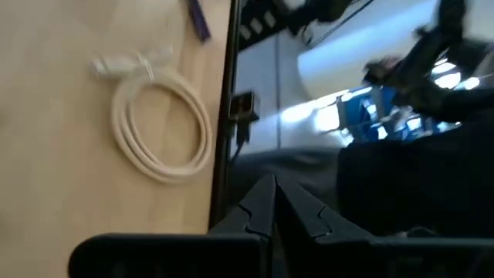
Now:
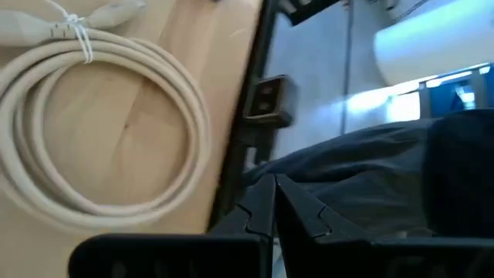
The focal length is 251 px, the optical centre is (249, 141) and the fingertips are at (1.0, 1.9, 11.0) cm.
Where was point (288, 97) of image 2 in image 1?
[256, 104]
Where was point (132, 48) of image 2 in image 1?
[171, 75]
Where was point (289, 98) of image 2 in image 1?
[256, 105]
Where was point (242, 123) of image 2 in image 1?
[225, 122]
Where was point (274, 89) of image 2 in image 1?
[246, 98]
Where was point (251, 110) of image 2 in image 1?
[230, 113]
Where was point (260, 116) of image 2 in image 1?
[237, 118]
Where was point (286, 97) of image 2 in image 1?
[255, 104]
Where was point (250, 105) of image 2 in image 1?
[229, 110]
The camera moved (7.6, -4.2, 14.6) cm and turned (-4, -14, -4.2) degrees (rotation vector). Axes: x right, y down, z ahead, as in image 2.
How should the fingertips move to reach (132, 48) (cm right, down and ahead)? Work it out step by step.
In image 1: (171, 75)
Lens distortion: small
With the camera's turn undone = (171, 75) rotated by (4, 14, 4.2) degrees = (239, 56)
Parallax in x = 239 - 132 = 107 px
Pixels from centre = 239 - 249 = -10 px
Depth = (focal length * move right - pixels from centre * move ahead) / parallax = (251 * 7.6 - (-10) * 14.6) / 107 = (1907.6 - (-146)) / 107 = 2053.6 / 107 = 19.2 cm
Right of the camera = (x - centre x) * depth / focal length = (132 - 249) * 19.2 / 251 = -8.9 cm
Down from the camera = (y - centre y) * depth / focal length = (48 - 141) * 19.2 / 251 = -7.1 cm
From the fingertips = (right, down, depth) - fingertips = (-8.9, -7.1, 19.2) - (1.0, 1.9, 11.0) = (-9.9, -9.0, 8.2) cm
Is that point where the fingertips would close? no
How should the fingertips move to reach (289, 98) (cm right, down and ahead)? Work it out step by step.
In image 1: (256, 105)
Lens distortion: small
With the camera's turn undone = (256, 105) rotated by (4, 14, 4.2) degrees = (323, 88)
Parallax in x = 323 - 289 = 34 px
Pixels from centre = 323 - 249 = 74 px
Depth = (focal length * move right - pixels from centre * move ahead) / parallax = (251 * 7.6 - 74 * 14.6) / 34 = (1907.6 - 1080.4) / 34 = 827.2 / 34 = 24.3 cm
Right of the camera = (x - centre x) * depth / focal length = (289 - 249) * 24.3 / 251 = 3.9 cm
Down from the camera = (y - centre y) * depth / focal length = (98 - 141) * 24.3 / 251 = -4.2 cm
From the fingertips = (right, down, depth) - fingertips = (3.9, -4.2, 24.3) - (1.0, 1.9, 11.0) = (2.9, -6.1, 13.3) cm
Is that point where the fingertips would close? no
